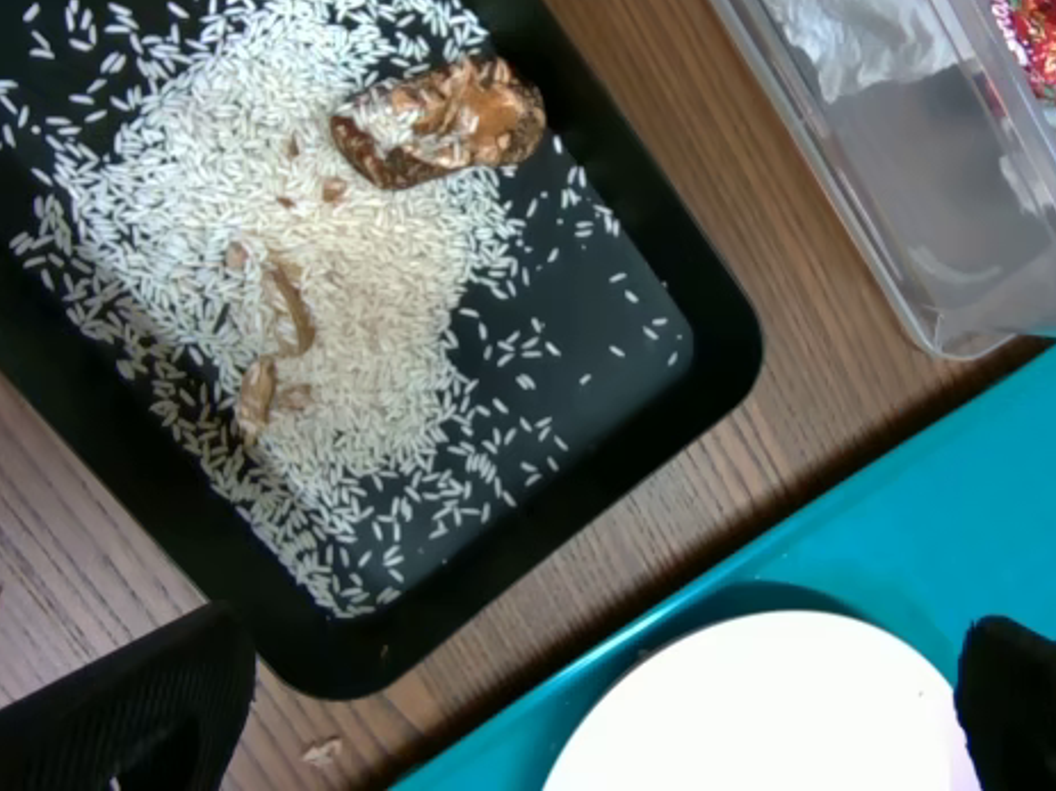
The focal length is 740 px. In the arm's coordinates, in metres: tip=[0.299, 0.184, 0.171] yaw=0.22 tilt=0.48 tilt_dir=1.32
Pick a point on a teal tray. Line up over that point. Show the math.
Teal tray: at (1045, 516)
Spot straight below the gripper: (494, 461)
Error right in the picture ≈ 0.235 m
Error up in the picture ≈ -0.029 m
Picture right, in the arm's axes = (cos(yaw), sin(yaw)) = (cos(0.22), sin(0.22)) = (0.976, 0.218)
Picture up, in the arm's axes = (-sin(yaw), cos(yaw)) = (-0.218, 0.976)
Move = error right * picture right + error up * picture up = 0.235 * (0.976, 0.218) + (-0.029) * (-0.218, 0.976) = (0.236, 0.023) m
New position = tip + move = (0.299, 0.184) + (0.236, 0.023) = (0.535, 0.207) m
Distance to move = sqrt(0.236^2 + 0.023^2) = 0.237 m
Lined up before moving (within 0.02 m)? 0.237 >= 0.02, so no
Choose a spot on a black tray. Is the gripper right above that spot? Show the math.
Black tray: at (340, 657)
Spot straight below the gripper: (494, 461)
Error right in the picture ≈ -0.051 m
Error up in the picture ≈ -0.061 m
Picture right, in the arm's axes = (cos(yaw), sin(yaw)) = (cos(0.22), sin(0.22)) = (0.976, 0.218)
Picture up, in the arm's axes = (-sin(yaw), cos(yaw)) = (-0.218, 0.976)
Move = error right * picture right + error up * picture up = -0.051 * (0.976, 0.218) + (-0.061) * (-0.218, 0.976) = (-0.036, -0.071) m
New position = tip + move = (0.299, 0.184) + (-0.036, -0.071) = (0.263, 0.113) m
Distance to move = sqrt((-0.036)^2 + (-0.071)^2) = 0.080 m
Lined up (within 0.02 m)? 0.080 >= 0.02, so no
